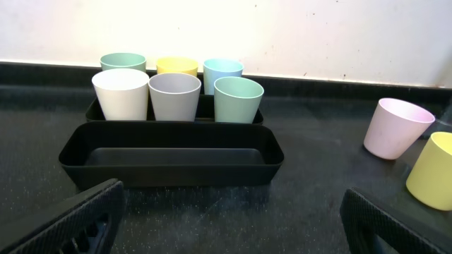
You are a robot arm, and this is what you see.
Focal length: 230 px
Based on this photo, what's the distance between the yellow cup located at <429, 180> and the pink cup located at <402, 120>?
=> That's roughly 3.5 inches.
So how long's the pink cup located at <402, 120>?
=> 3.9 inches, roughly.
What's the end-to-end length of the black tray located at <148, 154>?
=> Approximately 10.2 inches.
